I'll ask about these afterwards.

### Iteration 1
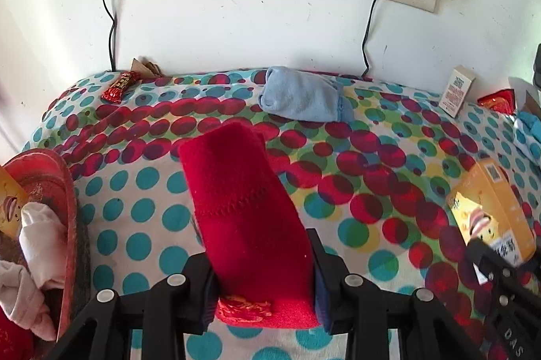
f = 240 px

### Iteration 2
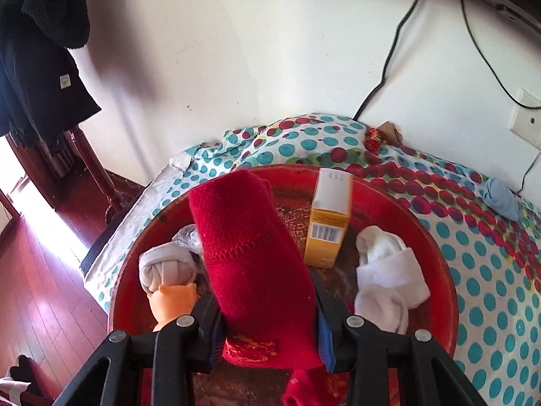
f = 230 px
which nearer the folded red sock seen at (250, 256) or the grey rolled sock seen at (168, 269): The folded red sock.
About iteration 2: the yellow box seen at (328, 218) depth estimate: 16.9 centimeters.
